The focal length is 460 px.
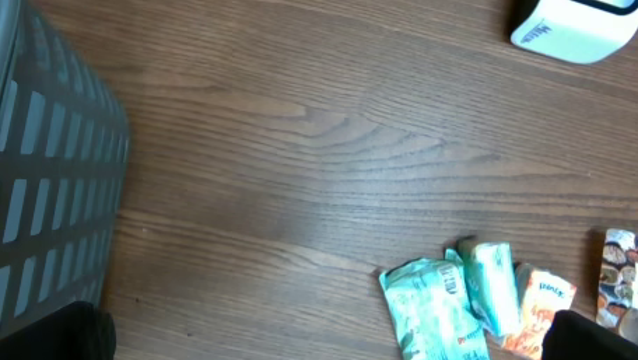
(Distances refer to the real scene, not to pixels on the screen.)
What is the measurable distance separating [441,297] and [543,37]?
24.6cm

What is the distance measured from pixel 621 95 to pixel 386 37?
240mm

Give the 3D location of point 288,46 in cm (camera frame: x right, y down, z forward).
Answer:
(-2.7, -11.9, 40.6)

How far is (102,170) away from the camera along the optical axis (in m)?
0.308

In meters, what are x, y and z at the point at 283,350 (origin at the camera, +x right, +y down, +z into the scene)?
(-0.031, 0.150, 0.403)

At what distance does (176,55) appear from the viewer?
15.63 inches

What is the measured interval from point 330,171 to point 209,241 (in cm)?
12.3

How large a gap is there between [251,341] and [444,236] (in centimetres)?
19.6

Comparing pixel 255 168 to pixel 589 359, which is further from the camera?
pixel 255 168

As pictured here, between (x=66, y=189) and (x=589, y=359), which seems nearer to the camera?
(x=589, y=359)

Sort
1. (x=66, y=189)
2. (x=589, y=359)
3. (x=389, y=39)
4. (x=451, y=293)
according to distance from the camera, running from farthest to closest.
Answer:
(x=389, y=39), (x=451, y=293), (x=66, y=189), (x=589, y=359)

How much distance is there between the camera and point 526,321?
39.2 cm

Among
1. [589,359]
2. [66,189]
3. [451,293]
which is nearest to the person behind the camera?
[589,359]

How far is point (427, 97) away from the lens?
0.417m

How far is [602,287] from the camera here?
0.412m

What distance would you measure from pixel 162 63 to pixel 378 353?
1.051ft

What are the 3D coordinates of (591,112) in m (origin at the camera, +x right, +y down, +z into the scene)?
(0.264, -0.065, 0.432)

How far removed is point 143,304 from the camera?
392mm

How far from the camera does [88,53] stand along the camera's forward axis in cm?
39.0

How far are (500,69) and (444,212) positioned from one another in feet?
0.477

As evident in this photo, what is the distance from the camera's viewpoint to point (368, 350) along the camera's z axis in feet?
1.345

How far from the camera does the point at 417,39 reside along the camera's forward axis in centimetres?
41.7

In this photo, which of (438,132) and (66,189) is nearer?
(66,189)
